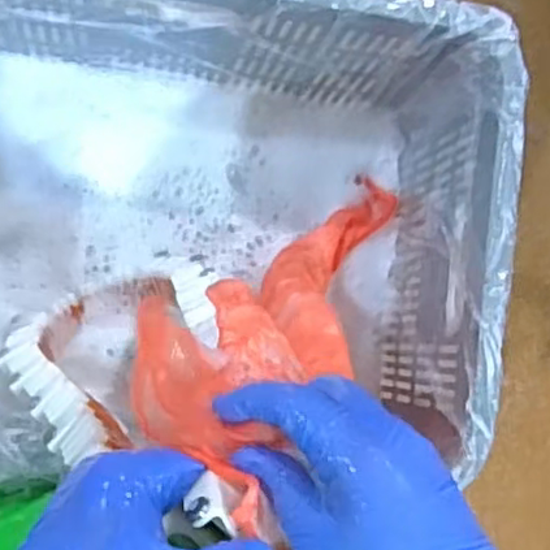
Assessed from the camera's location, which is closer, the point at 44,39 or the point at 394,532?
the point at 394,532

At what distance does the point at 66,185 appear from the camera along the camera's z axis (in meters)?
0.751

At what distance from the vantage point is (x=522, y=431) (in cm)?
141.6

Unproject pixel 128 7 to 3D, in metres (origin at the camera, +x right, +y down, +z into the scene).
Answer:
(-0.111, -0.199, 0.619)

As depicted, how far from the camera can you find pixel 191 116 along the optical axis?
0.778 meters

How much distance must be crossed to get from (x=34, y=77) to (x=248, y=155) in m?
0.210

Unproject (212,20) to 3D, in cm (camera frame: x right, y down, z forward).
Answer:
(-4.8, -19.0, 62.5)

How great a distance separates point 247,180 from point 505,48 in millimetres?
270

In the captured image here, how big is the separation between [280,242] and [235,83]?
153mm

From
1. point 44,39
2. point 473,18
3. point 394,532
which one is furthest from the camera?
point 44,39

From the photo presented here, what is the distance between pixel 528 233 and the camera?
56.24 inches

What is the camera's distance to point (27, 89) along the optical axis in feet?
2.460

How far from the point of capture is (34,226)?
74.4 centimetres

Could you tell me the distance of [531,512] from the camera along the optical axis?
1.428 metres

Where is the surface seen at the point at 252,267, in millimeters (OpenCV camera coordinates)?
(-22, -6, 774)

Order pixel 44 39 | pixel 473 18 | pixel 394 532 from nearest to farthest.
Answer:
pixel 394 532 → pixel 473 18 → pixel 44 39

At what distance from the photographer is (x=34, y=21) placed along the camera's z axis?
66.7 cm

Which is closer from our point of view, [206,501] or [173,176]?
[206,501]

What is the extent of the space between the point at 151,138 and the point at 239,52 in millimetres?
136

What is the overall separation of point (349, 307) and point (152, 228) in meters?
0.204

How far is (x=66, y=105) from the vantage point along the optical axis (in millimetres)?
758

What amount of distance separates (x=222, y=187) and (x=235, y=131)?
0.180 feet
